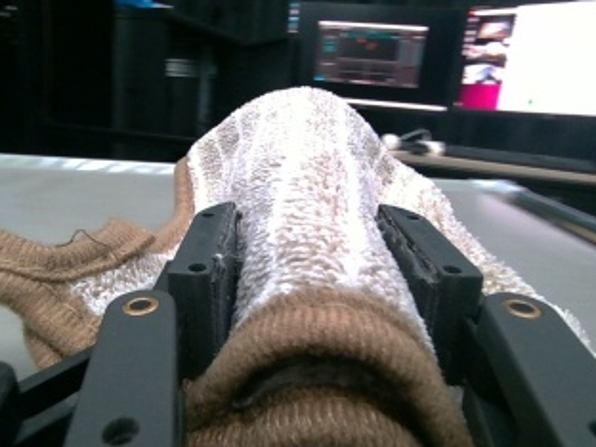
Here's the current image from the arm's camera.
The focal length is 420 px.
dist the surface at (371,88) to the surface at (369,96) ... 0.03 m
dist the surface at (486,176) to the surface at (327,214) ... 1.17 m
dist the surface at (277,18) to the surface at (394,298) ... 2.13 m
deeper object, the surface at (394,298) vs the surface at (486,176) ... the surface at (486,176)
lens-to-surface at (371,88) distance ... 1.53 m
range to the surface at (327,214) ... 0.09 m
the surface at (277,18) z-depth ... 1.96 m
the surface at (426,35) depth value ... 1.47 m
